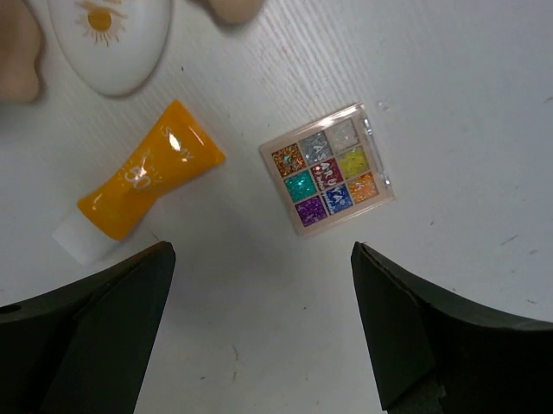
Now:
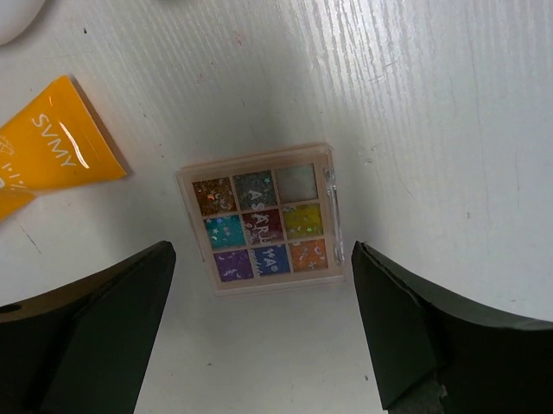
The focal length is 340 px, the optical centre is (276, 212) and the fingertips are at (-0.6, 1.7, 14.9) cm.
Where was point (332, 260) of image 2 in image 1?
[380, 187]
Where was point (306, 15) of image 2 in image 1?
[323, 23]
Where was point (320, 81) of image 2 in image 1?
[342, 63]
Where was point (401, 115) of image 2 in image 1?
[399, 70]
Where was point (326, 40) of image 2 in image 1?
[340, 35]
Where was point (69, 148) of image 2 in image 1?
[188, 146]
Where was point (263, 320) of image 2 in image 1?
[341, 252]
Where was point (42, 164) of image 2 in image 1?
[171, 161]
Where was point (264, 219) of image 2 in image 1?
[326, 167]
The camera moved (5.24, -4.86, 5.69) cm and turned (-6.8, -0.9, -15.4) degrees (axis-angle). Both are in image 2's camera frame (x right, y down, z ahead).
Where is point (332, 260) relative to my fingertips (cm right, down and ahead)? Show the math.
In image 1: (380, 187)
Lens distortion: small
Corrected for the turn = (380, 187) rotated by (6.8, 0.9, 15.4) degrees = (395, 176)
Shift in y = 176 − 260 = -84 px
Pixels from centre = 176 − 212 = -36 px
Depth = (focal length × move down − pixels from centre × move ahead) ÷ shift = (340 × (-4.86) − (-36) × 5.69) ÷ (-84) = (-1652.4 − (-204.84)) ÷ (-84) = -1447.56 ÷ (-84) = 17.2 cm
Right of the camera = (x − centre x) × depth ÷ focal length = (332 − 276) × 17.2 ÷ 340 = 2.8 cm
Down from the camera = (y − centre y) × depth ÷ focal length = (260 − 212) × 17.2 ÷ 340 = 2.4 cm
From the fingertips = (right, down, depth) − fingertips = (2.8, 2.4, 17.2) − (-0.6, 1.7, 14.9) = (3.4, 0.7, 2.3) cm
Is that point where the fingertips would close? no
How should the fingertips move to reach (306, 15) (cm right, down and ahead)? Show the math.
In image 1: (323, 23)
Lens distortion: small
Corrected for the turn = (323, 23) rotated by (6.8, 0.9, 15.4) degrees = (390, -12)
Shift in x = 390 − 306 = 84 px
Pixels from centre = 390 − 276 = 114 px
Depth = (focal length × move right − pixels from centre × move ahead) ÷ shift = (340 × 5.24 − 114 × 5.69) ÷ 84 = (1781.6 − 648.66) ÷ 84 = 1132.94 ÷ 84 = 13.5 cm
Right of the camera = (x − centre x) × depth ÷ focal length = (306 − 276) × 13.5 ÷ 340 = 1.2 cm
Down from the camera = (y − centre y) × depth ÷ focal length = (15 − 212) × 13.5 ÷ 340 = -7.8 cm
From the fingertips = (right, down, depth) − fingertips = (1.2, -7.8, 13.5) − (-0.6, 1.7, 14.9) = (1.8, -9.5, -1.4) cm
Is that point where the fingertips would close? no
